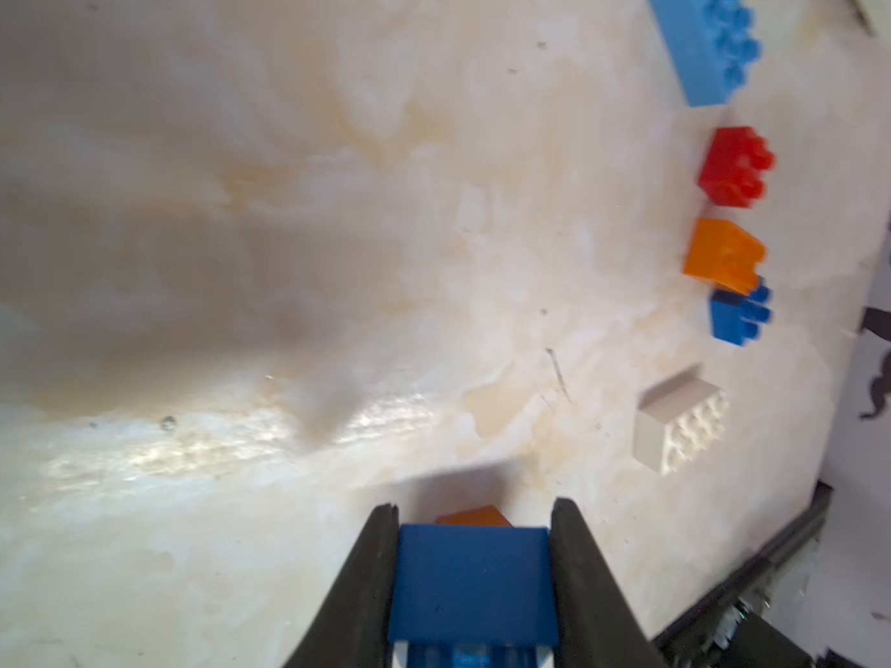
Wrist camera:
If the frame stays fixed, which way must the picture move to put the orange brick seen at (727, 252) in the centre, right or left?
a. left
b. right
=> a
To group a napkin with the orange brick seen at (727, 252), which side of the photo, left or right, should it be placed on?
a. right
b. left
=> a
